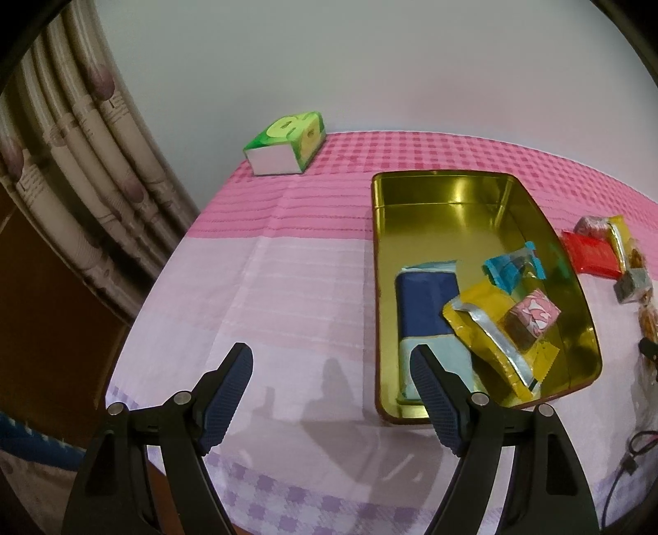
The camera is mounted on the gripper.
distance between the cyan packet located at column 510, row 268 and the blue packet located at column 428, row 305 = 89 millimeters
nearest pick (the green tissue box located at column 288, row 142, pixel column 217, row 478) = pixel column 217, row 478
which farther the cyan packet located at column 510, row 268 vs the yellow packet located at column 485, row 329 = the cyan packet
